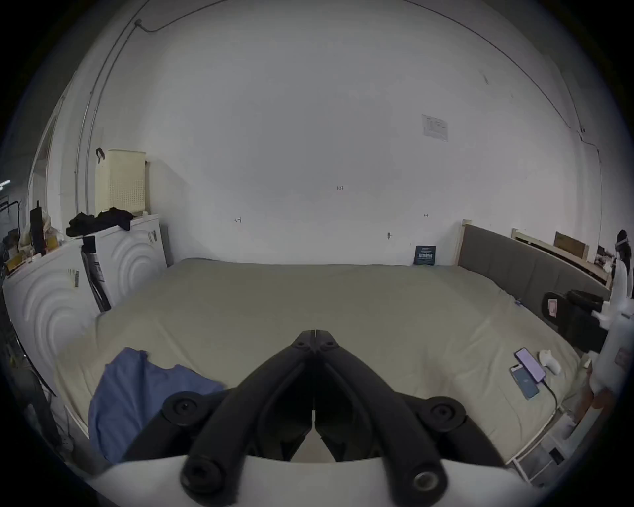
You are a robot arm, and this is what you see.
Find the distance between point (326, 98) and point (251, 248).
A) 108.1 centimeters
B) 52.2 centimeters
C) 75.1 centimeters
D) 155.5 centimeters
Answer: A
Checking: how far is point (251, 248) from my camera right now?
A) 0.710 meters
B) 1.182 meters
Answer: B
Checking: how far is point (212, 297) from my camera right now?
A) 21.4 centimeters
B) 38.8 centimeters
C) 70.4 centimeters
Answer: C
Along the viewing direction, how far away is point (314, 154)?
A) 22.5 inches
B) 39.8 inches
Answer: B
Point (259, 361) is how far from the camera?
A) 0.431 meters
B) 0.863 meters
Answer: A
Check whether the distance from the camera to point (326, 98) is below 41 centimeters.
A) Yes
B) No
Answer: B
